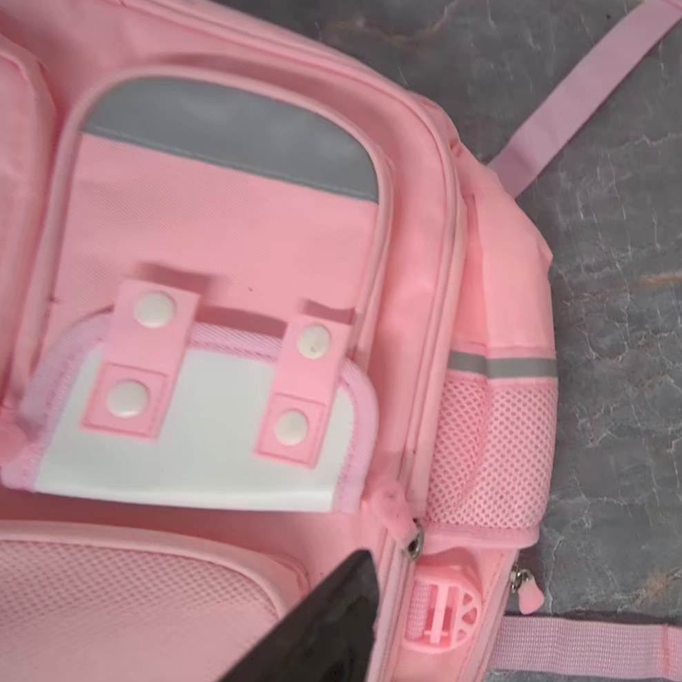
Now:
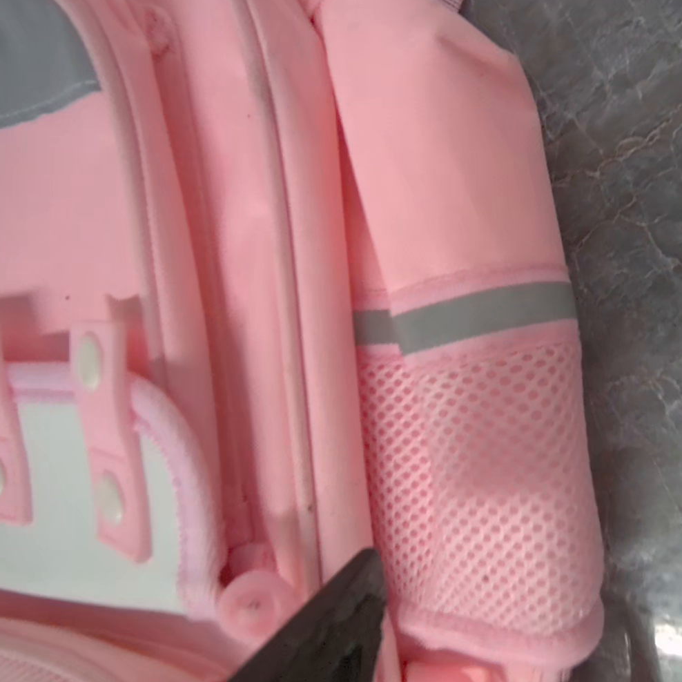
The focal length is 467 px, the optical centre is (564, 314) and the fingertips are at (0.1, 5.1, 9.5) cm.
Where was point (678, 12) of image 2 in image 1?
[618, 251]
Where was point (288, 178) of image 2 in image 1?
[450, 277]
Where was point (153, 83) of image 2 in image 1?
[394, 206]
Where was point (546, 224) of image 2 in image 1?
[551, 328]
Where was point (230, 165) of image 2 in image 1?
[415, 258]
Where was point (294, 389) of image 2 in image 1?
[423, 385]
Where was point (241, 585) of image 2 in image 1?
[386, 485]
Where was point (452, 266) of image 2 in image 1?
[525, 343]
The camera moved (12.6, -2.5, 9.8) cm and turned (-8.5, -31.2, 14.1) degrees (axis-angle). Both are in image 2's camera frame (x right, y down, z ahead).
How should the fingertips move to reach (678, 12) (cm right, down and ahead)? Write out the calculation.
Match in image 1: (618, 251)
Lens distortion: small
Corrected for the turn = (618, 251) rotated by (8.5, 31.2, -14.1) degrees = (897, 100)
Disparity in x = 897 - 678 = 219 px
Pixels from centre = 897 - 564 = 333 px
Depth = (focal length × move right - pixels from centre × move ahead) / disparity = (467 × 12.6 - 333 × 9.8) / 219 = (5884.2 - 3263.4) / 219 = 2620.8 / 219 = 12.0 cm
Right of the camera ≈ 2.9 cm
Down from the camera ≈ -7.2 cm
From the fingertips = (right, down, depth) - fingertips = (2.9, -7.2, 12.0) - (0.1, 5.1, 9.5) = (2.8, -12.3, 2.5) cm
Is that point where the fingertips would close? no
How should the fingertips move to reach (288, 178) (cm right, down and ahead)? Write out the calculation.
Match in image 1: (450, 277)
Lens distortion: small
Corrected for the turn = (450, 277) rotated by (8.5, 31.2, -14.1) degrees = (694, 202)
Disparity in x = 694 - 288 = 406 px
Pixels from centre = 694 - 564 = 130 px
Depth = (focal length × move right - pixels from centre × move ahead) / disparity = (467 × 12.6 - 130 × 9.8) / 406 = (5884.2 - 1274) / 406 = 4610.2 / 406 = 11.4 cm
Right of the camera ≈ -6.8 cm
Down from the camera ≈ -3.1 cm
From the fingertips = (right, down, depth) - fingertips = (-6.8, -3.1, 11.4) - (0.1, 5.1, 9.5) = (-6.9, -8.2, 1.9) cm
Is that point where the fingertips would close? no
